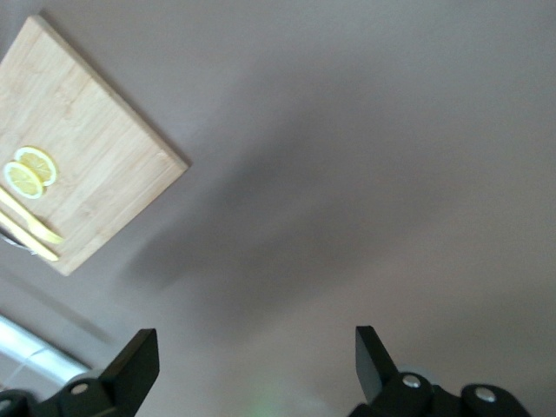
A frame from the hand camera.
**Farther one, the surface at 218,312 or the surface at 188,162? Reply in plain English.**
It would be the surface at 218,312.

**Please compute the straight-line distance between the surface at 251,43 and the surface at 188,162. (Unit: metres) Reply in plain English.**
0.171 m

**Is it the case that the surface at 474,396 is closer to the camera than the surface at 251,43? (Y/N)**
Y

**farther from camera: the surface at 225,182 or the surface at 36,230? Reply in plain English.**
The farther one is the surface at 36,230.

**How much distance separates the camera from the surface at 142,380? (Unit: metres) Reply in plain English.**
0.136 m from the camera.

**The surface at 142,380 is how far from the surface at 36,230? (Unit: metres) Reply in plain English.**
My estimate is 0.518 m.

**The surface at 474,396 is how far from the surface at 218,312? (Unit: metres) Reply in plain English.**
Roughly 0.532 m.

